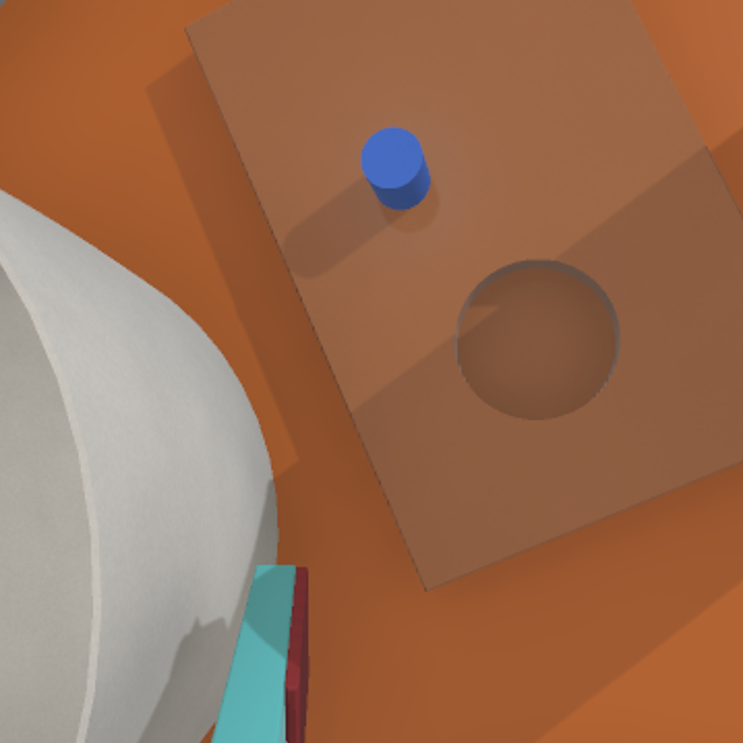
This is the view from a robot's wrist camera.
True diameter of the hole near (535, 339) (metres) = 0.03
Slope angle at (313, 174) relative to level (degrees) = 0
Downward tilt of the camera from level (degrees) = 79
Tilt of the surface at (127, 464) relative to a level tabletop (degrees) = 89
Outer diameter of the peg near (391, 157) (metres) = 0.01
